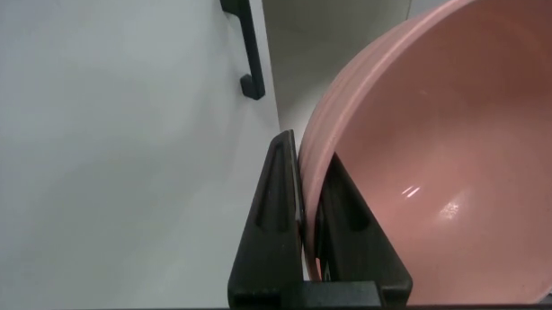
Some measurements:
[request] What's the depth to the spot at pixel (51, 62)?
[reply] approximately 7.4 inches
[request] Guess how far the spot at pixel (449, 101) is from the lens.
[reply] approximately 5.9 inches
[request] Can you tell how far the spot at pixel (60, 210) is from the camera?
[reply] approximately 9.1 inches
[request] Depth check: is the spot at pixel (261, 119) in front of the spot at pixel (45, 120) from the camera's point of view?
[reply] no
